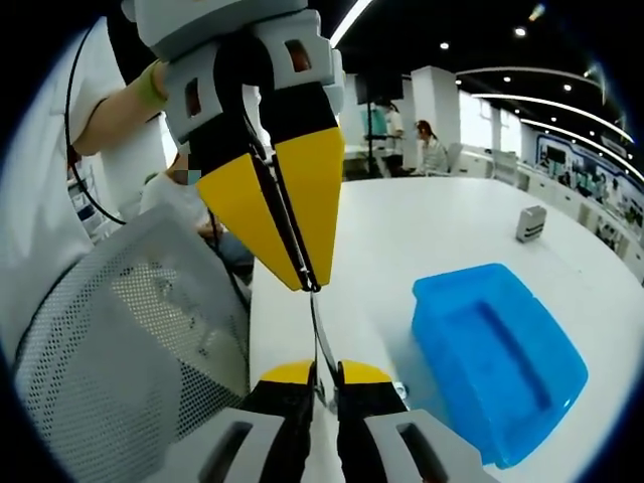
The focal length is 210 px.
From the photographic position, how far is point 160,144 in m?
2.459

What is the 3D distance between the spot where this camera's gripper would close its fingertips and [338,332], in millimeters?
71

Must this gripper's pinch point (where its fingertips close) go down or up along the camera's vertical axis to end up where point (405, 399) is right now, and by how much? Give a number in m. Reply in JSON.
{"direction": "down", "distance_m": 0.048}

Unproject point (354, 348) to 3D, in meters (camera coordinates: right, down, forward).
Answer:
(0.027, 0.082, 0.178)

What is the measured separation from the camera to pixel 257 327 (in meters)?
0.208

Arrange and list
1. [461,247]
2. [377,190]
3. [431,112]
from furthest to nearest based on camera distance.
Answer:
[431,112], [377,190], [461,247]

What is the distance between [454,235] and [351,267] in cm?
21.2

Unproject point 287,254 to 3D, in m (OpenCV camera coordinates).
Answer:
(-0.011, -0.001, 0.060)

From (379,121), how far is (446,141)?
8.570 ft

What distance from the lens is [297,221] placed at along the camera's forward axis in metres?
0.057

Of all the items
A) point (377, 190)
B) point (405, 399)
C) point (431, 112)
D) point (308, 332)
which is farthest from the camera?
point (431, 112)

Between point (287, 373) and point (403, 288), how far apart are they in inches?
7.51

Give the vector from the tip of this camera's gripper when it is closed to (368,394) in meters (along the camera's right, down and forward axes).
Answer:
(0.012, -0.011, -0.059)

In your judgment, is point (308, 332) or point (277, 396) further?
point (308, 332)

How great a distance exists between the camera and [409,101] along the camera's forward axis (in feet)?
10.867

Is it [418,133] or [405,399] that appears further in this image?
[418,133]

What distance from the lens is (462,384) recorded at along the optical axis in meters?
0.097

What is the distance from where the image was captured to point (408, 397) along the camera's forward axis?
0.130m

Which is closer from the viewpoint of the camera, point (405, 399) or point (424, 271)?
point (405, 399)

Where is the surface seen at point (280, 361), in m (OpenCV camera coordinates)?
(-0.040, 0.093, 0.171)

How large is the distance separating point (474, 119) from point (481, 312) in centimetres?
584.9

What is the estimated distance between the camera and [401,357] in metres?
0.163

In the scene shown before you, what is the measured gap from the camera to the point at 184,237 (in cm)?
19.8

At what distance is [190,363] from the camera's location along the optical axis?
134mm

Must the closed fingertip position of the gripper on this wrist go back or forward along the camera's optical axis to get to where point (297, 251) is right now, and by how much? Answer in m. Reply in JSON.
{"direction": "back", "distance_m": 0.060}

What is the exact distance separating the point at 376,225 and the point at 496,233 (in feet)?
0.856

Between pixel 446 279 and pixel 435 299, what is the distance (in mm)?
21
